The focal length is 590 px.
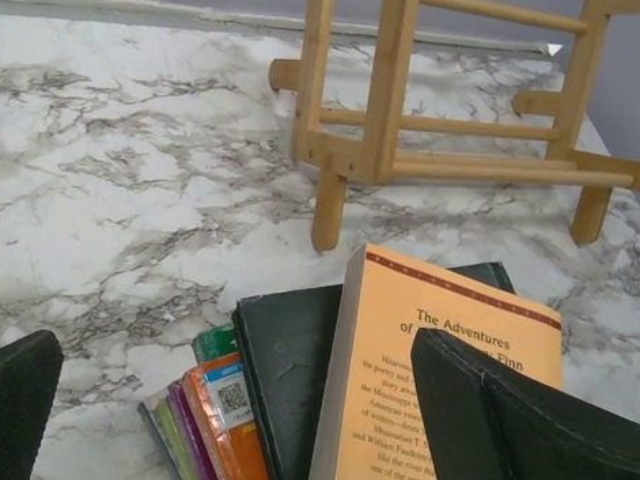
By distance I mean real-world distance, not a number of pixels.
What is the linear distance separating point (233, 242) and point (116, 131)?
0.14m

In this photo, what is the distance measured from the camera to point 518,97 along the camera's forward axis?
77.3cm

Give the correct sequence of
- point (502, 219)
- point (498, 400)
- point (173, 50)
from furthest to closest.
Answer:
1. point (502, 219)
2. point (173, 50)
3. point (498, 400)

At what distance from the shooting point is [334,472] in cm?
21.4

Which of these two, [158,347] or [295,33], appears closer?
[158,347]

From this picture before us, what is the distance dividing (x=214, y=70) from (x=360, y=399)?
17.40 inches

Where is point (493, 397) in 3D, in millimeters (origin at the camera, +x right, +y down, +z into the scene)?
(29, 27, 102)

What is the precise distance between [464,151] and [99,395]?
48.5 centimetres

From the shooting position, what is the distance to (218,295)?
1.537ft

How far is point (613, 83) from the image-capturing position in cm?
87.7

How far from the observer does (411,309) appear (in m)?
0.26

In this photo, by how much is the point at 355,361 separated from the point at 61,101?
1.260 feet

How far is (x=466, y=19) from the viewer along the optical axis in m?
0.80

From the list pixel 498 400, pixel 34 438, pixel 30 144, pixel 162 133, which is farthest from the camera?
pixel 162 133

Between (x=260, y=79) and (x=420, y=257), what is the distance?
0.24 metres

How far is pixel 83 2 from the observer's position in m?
0.56

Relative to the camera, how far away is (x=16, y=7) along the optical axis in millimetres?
523

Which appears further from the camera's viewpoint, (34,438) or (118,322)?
(118,322)

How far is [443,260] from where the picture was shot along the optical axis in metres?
0.60

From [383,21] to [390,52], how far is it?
0.02 meters

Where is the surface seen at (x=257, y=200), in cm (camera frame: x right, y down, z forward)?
(-5.8, -3.5, 53.4)

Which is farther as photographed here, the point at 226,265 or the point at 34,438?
the point at 226,265

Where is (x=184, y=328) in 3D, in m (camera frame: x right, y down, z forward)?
(-0.105, 0.068, 0.443)
